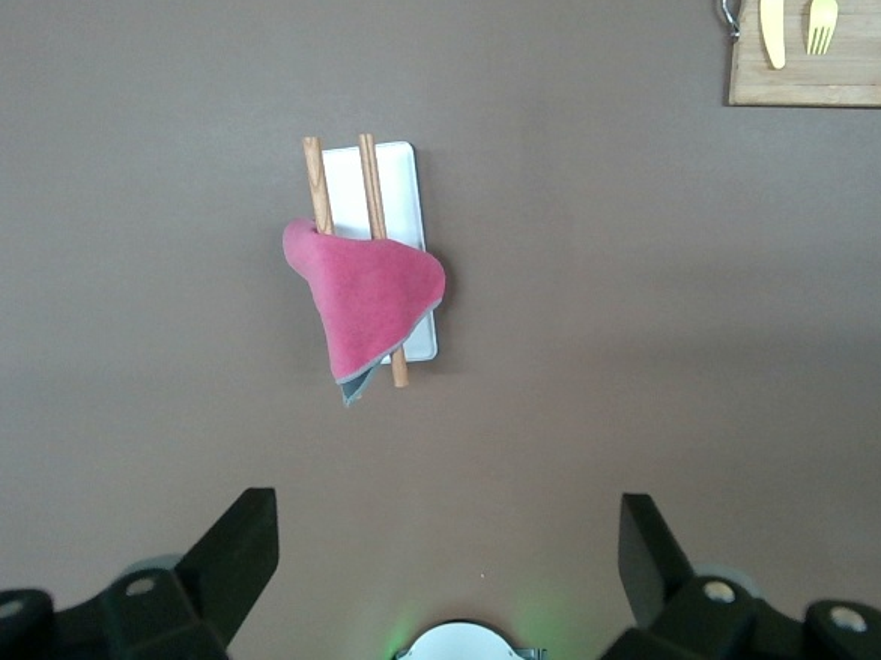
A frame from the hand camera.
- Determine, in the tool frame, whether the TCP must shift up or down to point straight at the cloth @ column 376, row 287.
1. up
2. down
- 1
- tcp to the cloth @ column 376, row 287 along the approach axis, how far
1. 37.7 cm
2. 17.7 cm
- 1
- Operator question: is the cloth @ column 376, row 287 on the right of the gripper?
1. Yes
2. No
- 2
